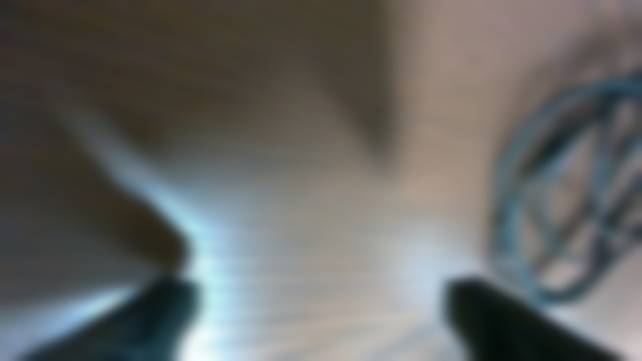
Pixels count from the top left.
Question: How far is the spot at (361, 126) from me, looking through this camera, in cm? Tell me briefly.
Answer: 11.4 centimetres.

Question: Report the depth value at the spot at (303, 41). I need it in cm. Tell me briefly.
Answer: 9.2 centimetres from the camera.

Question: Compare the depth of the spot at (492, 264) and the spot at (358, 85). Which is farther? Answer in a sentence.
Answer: The spot at (492, 264) is the more distant one.

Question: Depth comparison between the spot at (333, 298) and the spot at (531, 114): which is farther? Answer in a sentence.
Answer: The more distant is the spot at (531, 114).

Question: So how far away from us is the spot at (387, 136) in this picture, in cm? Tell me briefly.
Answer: 12.2 centimetres or so.

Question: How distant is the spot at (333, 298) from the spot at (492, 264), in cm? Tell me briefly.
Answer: ~12.6 centimetres

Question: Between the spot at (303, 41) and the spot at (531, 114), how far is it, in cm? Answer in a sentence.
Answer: It comes to 13.7 centimetres.

